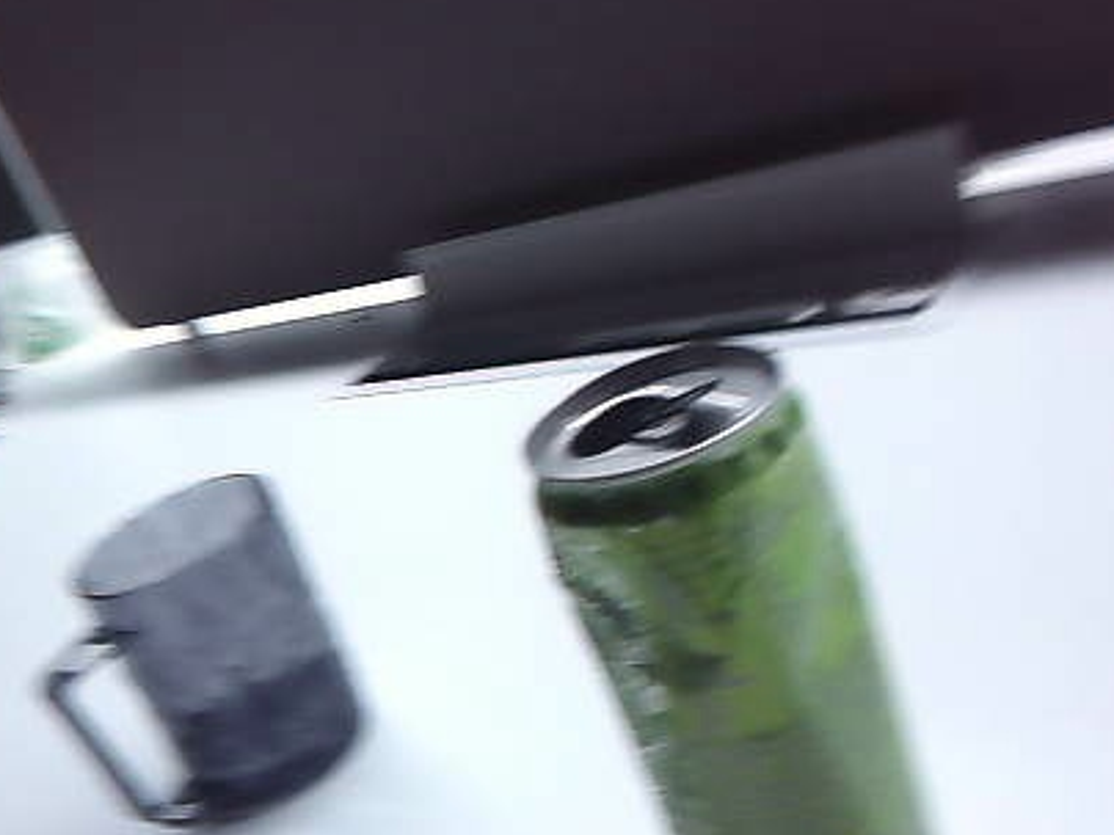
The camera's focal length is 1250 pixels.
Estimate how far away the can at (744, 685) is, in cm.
25.8
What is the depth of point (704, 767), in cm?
26.1
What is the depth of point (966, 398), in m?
0.49
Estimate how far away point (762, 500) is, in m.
0.24
